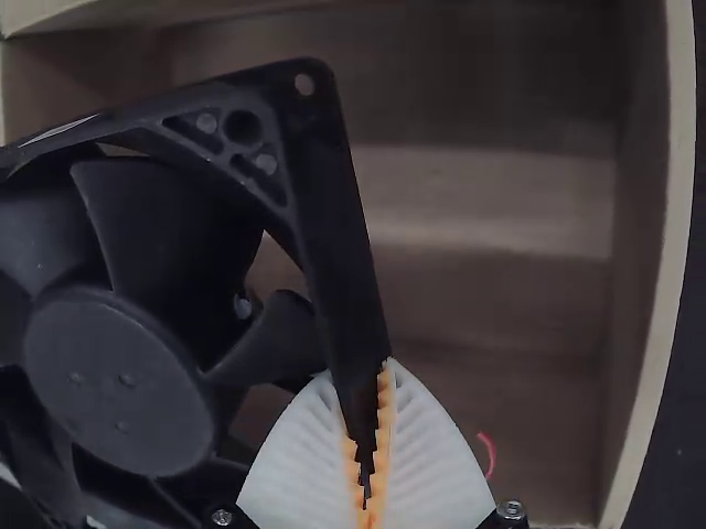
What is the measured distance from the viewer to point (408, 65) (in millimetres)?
191

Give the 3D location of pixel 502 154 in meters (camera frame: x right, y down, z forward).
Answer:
(0.046, -0.040, 0.190)

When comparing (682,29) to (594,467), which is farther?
(594,467)

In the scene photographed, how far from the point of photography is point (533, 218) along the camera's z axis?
7.63 inches

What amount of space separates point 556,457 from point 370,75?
0.136 meters

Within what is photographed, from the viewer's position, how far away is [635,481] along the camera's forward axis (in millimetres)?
110

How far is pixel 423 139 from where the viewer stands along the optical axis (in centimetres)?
19.8

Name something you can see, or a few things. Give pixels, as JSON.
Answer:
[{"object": "square black plastic cooling fan", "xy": [122, 364]}]

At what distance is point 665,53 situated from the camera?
90mm

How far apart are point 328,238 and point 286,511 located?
0.171ft

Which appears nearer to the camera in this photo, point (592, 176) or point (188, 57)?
point (592, 176)

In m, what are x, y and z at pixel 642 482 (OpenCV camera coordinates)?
(0.116, 0.085, 0.213)

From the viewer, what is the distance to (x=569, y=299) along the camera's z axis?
19.8 cm

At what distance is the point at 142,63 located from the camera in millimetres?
198

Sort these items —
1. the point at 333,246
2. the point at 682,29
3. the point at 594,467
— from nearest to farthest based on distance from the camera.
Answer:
the point at 682,29 → the point at 333,246 → the point at 594,467

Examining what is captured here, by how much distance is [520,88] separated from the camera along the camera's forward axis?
0.181 m

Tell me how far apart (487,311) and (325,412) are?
0.102 m

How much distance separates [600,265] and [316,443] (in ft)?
0.395
